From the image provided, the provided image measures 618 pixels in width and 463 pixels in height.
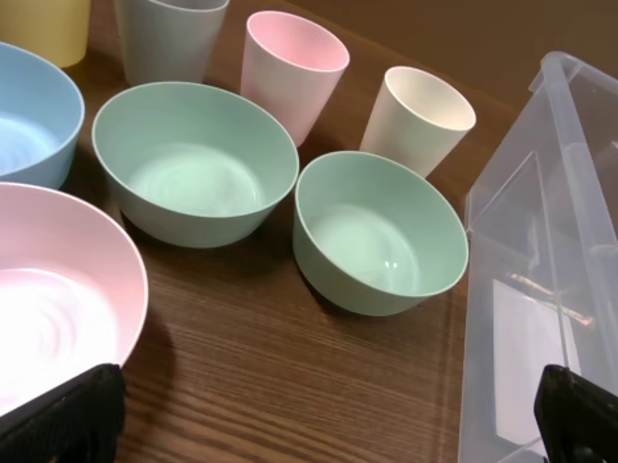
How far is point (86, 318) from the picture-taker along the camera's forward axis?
0.710 feet

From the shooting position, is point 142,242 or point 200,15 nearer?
point 142,242

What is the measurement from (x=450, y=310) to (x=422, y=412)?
81mm

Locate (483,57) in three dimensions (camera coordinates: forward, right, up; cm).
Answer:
(54.8, 22.9, 22.8)

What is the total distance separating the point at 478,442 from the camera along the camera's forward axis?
23.5cm

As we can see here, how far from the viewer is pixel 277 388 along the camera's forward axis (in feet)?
0.736

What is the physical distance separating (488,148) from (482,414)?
315 millimetres

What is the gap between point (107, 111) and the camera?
0.827ft

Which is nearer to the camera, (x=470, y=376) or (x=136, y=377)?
(x=136, y=377)

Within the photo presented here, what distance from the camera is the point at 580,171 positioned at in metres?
0.203

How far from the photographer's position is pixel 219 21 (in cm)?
30.2

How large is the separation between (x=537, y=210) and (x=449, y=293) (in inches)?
3.62

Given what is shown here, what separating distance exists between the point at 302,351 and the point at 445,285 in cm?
9.4

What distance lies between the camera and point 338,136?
0.392m

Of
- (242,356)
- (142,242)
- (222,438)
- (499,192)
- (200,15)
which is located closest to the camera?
(222,438)

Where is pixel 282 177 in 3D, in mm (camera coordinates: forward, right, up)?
(288, -17, 36)

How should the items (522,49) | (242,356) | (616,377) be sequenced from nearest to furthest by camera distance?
(616,377), (242,356), (522,49)

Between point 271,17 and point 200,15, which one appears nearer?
point 200,15

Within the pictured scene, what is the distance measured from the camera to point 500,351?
11.13 inches

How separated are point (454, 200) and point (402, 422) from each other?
0.217 m

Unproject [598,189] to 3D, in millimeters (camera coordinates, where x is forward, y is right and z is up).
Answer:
(193, 137, 20)

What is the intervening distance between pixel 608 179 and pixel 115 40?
1.454ft

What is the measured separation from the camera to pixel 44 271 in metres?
0.224
